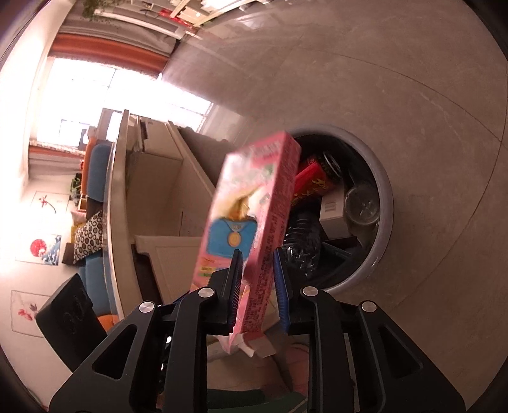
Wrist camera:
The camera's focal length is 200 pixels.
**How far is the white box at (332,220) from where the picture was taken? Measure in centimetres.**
26.7 centimetres

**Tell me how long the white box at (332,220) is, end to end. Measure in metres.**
0.073 metres

